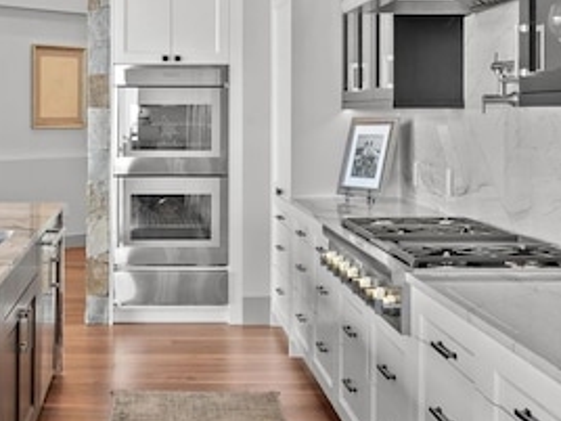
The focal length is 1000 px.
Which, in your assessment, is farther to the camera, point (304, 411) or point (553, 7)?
point (304, 411)

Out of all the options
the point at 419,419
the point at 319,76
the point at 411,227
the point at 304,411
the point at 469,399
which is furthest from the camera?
the point at 319,76

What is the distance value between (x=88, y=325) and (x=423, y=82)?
2854 mm

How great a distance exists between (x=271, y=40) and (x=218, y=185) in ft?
3.12

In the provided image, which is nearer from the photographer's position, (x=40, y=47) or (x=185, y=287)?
(x=185, y=287)

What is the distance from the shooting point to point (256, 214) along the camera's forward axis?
628 centimetres

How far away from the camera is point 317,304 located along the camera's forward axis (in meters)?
4.47

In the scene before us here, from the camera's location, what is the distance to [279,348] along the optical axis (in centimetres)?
564

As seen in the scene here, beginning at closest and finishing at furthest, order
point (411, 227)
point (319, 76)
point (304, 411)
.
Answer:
point (411, 227) → point (304, 411) → point (319, 76)

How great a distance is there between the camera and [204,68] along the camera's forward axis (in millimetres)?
6064

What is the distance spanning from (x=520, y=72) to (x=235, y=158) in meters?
3.51

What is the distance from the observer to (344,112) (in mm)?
5470

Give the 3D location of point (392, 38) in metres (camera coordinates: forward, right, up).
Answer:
(4.25, 0.47, 0.73)

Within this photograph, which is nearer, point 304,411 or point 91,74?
point 304,411

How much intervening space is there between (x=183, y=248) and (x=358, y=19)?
1979 mm

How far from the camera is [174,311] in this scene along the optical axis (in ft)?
20.3

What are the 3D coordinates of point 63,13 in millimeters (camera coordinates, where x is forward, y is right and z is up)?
(9628, -2146, 1952)

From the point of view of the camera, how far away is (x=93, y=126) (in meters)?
6.09

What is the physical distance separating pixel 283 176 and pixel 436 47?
161 cm

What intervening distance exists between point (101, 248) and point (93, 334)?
1.88 feet

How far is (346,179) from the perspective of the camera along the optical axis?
509cm

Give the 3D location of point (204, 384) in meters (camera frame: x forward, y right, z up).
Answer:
(4.86, -0.37, -0.83)

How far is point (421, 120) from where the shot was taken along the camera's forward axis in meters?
4.86
